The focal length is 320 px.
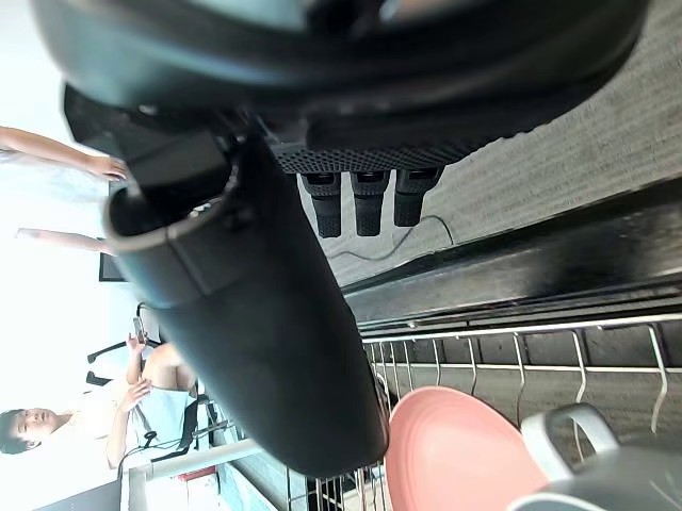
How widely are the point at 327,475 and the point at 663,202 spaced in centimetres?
13.2

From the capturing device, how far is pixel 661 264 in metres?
0.106

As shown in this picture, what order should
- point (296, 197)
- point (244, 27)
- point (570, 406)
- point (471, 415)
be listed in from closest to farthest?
point (244, 27) → point (296, 197) → point (570, 406) → point (471, 415)

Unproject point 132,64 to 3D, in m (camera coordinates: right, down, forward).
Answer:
(-0.027, -0.025, 0.041)

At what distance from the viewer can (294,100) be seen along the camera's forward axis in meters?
0.047

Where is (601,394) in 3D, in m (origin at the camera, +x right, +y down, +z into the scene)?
(0.186, 0.097, 0.234)

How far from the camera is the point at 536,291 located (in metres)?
0.137

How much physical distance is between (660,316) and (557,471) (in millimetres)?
123

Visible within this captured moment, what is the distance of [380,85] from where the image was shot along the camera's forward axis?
0.148 feet

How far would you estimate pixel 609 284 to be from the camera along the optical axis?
11.8 centimetres

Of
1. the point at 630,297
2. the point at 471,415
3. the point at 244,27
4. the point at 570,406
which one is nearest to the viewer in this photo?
the point at 244,27

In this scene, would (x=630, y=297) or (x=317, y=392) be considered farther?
(x=630, y=297)

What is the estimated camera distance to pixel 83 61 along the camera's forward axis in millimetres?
42

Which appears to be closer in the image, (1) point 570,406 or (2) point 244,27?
(2) point 244,27

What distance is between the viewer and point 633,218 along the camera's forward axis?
110 millimetres

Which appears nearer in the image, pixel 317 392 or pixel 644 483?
pixel 317 392

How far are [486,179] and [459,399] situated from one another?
25.09 inches

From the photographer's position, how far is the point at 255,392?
0.198 ft

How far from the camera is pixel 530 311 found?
173 mm

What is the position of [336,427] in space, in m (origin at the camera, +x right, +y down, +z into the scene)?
(-0.002, 0.035, 0.067)

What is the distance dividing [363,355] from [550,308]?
135 mm

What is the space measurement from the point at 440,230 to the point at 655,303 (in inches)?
29.90

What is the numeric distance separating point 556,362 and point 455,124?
0.278 m
